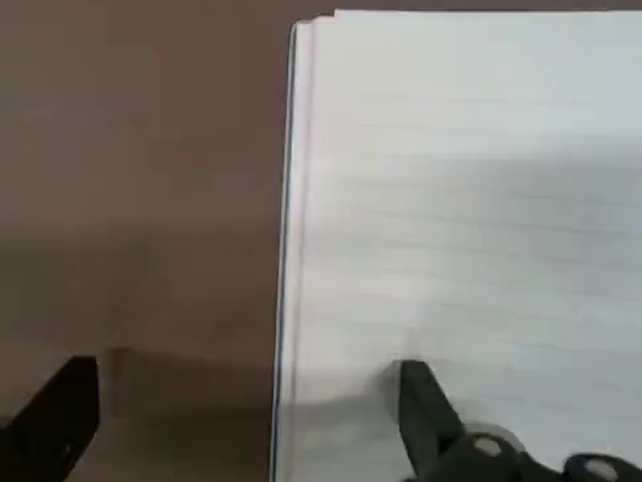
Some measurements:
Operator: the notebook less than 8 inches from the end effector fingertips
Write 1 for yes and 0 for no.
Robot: 1
